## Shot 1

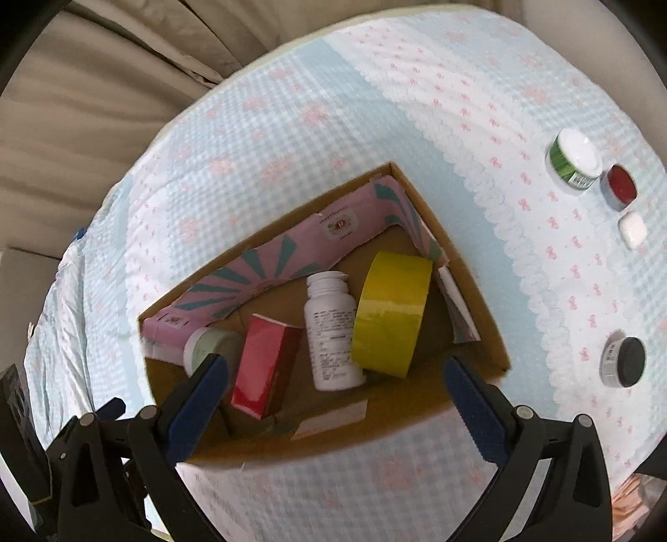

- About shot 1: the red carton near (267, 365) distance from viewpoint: 234 millimetres
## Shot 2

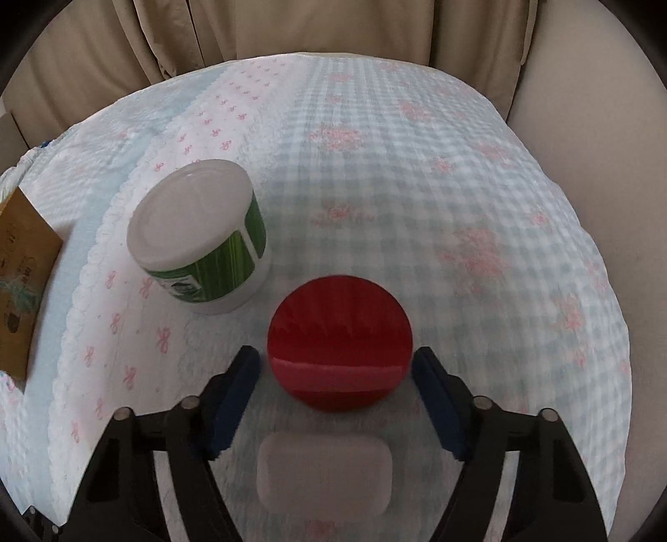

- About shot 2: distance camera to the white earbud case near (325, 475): 82 millimetres
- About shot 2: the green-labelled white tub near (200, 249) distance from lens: 91 millimetres
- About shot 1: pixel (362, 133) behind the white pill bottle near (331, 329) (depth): 75 millimetres
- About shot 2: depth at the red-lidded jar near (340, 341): 89 millimetres
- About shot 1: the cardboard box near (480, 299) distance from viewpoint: 137 millimetres
